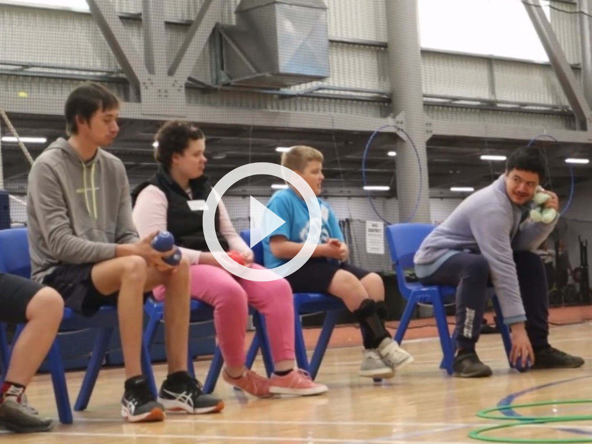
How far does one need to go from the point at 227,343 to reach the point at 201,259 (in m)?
0.30

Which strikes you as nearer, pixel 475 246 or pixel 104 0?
pixel 475 246

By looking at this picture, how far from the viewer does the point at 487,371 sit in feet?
12.5

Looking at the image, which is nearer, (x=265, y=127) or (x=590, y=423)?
(x=590, y=423)

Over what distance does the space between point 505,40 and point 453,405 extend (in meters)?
10.8

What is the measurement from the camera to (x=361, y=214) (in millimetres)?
17877

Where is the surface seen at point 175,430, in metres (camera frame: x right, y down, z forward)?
(-0.32, 0.56, 2.69)

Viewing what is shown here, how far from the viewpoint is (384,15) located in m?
11.3

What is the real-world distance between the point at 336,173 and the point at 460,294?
12935 millimetres

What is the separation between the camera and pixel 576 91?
1262cm

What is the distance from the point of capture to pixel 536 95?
1330 centimetres

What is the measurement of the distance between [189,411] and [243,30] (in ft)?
23.0

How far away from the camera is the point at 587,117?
12968 millimetres

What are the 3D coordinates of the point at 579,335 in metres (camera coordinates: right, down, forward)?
(1.92, 0.77, 6.87)

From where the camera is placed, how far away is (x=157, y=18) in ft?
30.7

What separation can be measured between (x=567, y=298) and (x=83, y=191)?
38.7 feet

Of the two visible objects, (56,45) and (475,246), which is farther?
(56,45)

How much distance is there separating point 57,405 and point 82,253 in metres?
0.50

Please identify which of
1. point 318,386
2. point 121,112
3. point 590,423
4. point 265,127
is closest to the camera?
point 590,423

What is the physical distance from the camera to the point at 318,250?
3763 mm

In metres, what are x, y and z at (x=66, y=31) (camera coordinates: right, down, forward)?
(-2.14, -1.78, 9.32)

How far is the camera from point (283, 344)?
3448mm

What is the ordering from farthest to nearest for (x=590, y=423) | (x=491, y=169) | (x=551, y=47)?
(x=491, y=169), (x=551, y=47), (x=590, y=423)
